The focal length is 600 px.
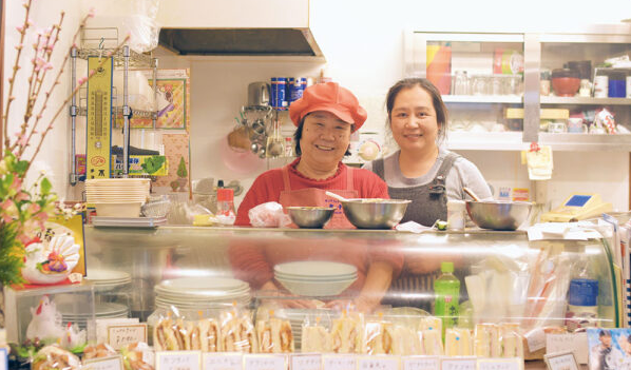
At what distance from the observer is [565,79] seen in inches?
176

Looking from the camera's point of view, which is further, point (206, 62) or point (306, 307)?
point (206, 62)

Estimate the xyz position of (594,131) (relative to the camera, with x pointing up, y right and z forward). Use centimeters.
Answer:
(41, 211, 447)

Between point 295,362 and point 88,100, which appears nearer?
point 295,362

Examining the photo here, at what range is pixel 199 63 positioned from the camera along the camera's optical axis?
481cm

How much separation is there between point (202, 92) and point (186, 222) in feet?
6.26

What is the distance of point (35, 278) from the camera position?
185cm

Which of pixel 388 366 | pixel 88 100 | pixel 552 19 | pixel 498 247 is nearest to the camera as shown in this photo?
pixel 388 366

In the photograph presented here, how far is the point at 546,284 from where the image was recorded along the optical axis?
6.48 feet

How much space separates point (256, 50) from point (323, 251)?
9.61 ft

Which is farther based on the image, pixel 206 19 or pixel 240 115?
pixel 240 115

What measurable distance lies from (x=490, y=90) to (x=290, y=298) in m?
3.14

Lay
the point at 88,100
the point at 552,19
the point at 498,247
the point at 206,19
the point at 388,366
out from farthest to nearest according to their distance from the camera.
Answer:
the point at 552,19, the point at 206,19, the point at 88,100, the point at 498,247, the point at 388,366

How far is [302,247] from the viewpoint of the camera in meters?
2.04

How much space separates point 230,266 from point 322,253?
308mm

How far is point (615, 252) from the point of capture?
194 centimetres

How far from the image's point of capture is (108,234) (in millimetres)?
2123

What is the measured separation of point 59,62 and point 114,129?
0.42 metres

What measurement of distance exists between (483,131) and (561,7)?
129 cm

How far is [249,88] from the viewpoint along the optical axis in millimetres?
4626

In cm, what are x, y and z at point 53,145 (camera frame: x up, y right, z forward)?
(19, -124, 287)

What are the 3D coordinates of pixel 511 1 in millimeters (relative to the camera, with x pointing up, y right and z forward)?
(1477, 1575, 4761)

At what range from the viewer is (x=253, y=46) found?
4.50 metres
